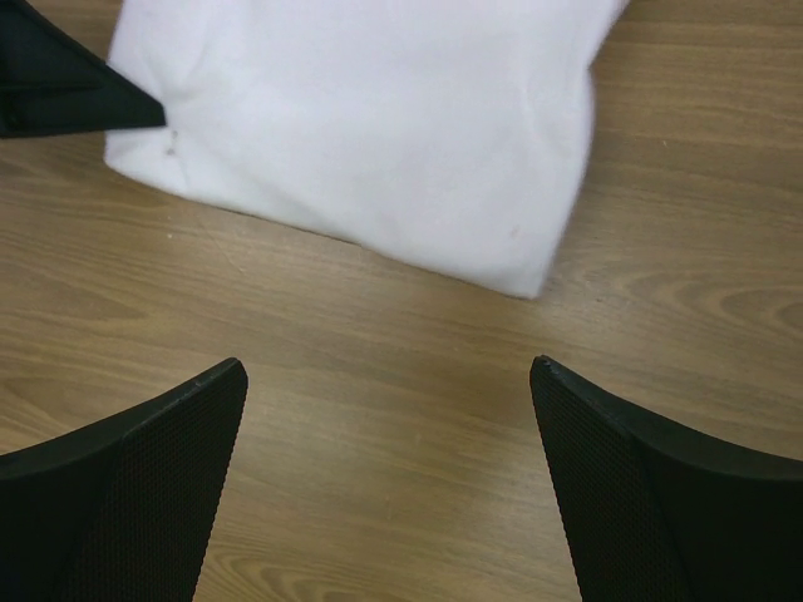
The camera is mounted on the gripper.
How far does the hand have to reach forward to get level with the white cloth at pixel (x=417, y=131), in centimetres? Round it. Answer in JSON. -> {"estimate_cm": 15}
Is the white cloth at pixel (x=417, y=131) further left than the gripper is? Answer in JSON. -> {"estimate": false}
